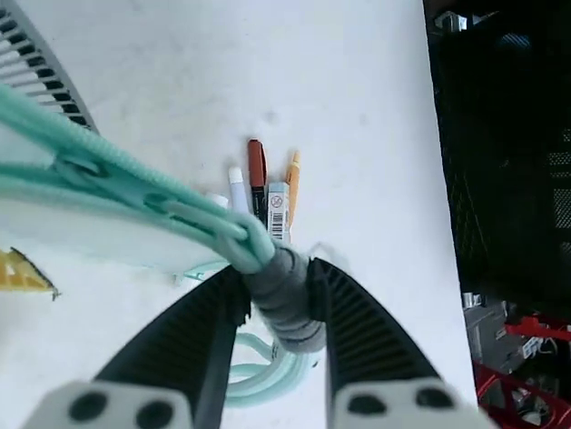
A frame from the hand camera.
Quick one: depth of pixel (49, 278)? Roughly 11.0 in from the viewpoint.
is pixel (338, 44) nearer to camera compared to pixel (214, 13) Nope
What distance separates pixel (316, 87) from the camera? I'd estimate 16.0 in.
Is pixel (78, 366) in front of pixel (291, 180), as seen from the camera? Yep
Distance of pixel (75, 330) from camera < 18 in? Yep
